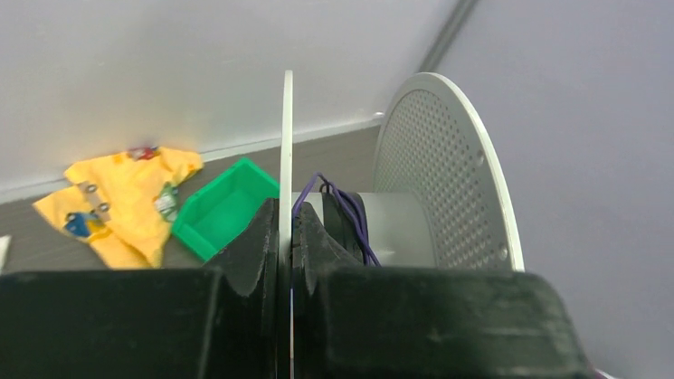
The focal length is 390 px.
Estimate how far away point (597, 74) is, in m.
0.650
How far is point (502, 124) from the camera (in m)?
0.811
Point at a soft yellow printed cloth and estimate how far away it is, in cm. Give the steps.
Position in the image: (132, 179)
Edges: (65, 173), (173, 218)
Size in the image = √((173 − 65)² + (218 − 173)²) = 117 px
Actual size ≈ 21.3 cm
Depth = focal length × actual size ÷ size in the image = 390 × 21.3 ÷ 117 = 71.0 cm
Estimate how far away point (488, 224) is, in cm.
12.3
